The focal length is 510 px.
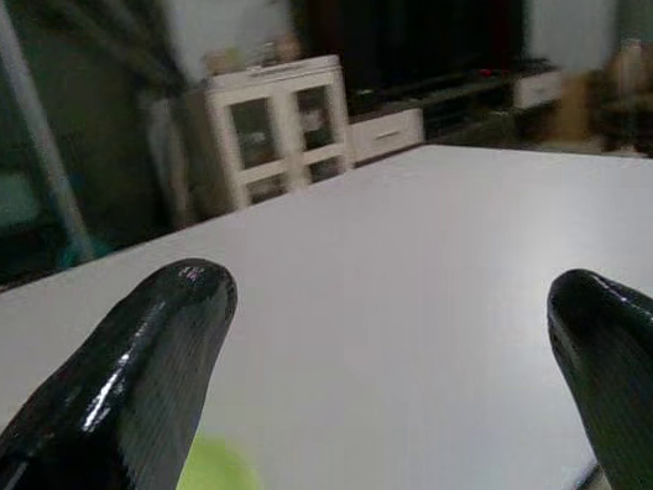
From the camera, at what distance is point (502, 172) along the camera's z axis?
812 mm

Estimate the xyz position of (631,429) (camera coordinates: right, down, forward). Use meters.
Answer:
(0.045, 0.027, 0.072)

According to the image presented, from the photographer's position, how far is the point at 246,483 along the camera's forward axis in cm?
26.7

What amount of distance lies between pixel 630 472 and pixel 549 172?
2.598ft

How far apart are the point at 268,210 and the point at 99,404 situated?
773mm

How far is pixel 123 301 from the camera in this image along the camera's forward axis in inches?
3.20

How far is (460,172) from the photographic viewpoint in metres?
0.839

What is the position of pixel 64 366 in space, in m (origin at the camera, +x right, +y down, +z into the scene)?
(-0.034, 0.016, 0.068)

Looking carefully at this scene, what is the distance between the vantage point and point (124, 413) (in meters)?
0.063

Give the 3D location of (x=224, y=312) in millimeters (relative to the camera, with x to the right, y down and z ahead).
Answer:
(-20, 13, 100)

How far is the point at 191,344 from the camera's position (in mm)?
83

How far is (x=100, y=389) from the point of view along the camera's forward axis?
0.206 feet

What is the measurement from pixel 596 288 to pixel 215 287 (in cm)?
6.8

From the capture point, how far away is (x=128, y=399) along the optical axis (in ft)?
0.210

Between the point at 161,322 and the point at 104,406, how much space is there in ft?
0.051

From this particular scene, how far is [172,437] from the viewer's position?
0.077m
